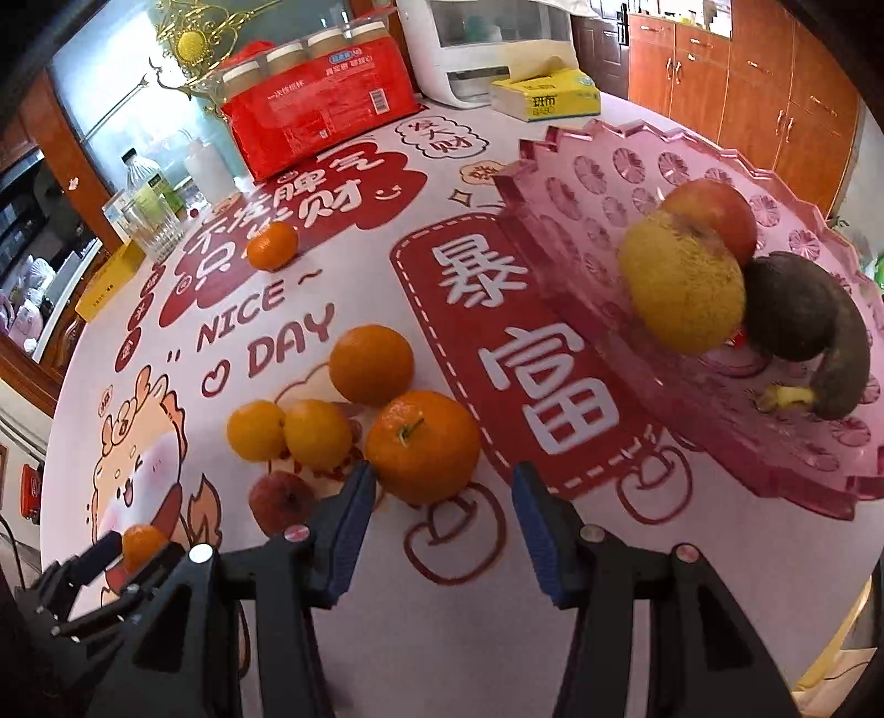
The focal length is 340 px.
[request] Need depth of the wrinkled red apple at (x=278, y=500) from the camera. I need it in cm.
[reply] 12.6 cm
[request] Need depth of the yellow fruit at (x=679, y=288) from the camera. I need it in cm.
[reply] 10.7 cm
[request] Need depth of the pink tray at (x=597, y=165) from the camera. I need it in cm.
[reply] 17.6 cm
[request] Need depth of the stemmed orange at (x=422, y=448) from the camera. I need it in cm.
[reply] 11.7 cm
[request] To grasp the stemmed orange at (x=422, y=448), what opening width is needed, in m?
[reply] 0.043 m
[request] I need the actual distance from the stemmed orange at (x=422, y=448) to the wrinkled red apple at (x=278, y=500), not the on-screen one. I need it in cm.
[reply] 7.0 cm
